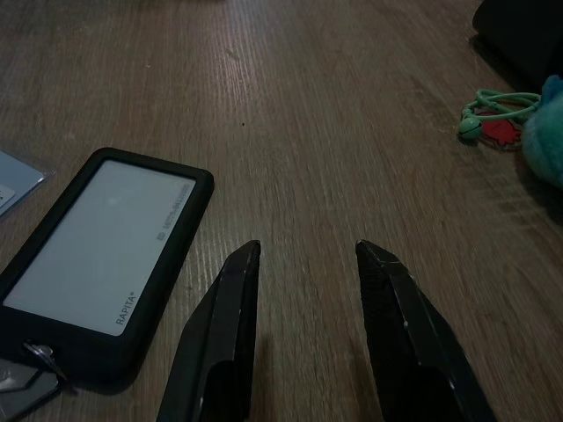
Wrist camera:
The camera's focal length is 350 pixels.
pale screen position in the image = (97, 255)
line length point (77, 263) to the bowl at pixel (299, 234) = Bowl not found
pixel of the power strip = Not visible
